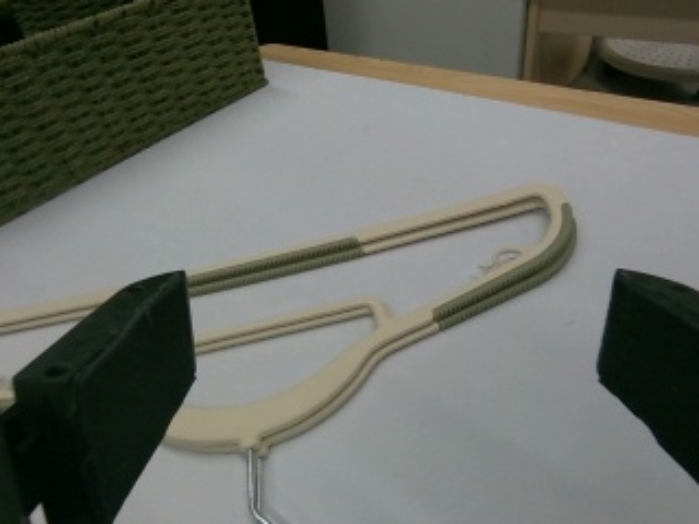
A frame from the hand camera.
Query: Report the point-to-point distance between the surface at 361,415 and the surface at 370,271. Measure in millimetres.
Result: 97 mm
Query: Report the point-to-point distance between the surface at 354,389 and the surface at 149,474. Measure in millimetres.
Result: 100 mm
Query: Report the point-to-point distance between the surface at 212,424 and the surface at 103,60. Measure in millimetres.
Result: 348 mm
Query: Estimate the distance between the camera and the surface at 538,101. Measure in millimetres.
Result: 462 mm
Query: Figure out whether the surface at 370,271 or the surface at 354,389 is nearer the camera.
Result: the surface at 354,389
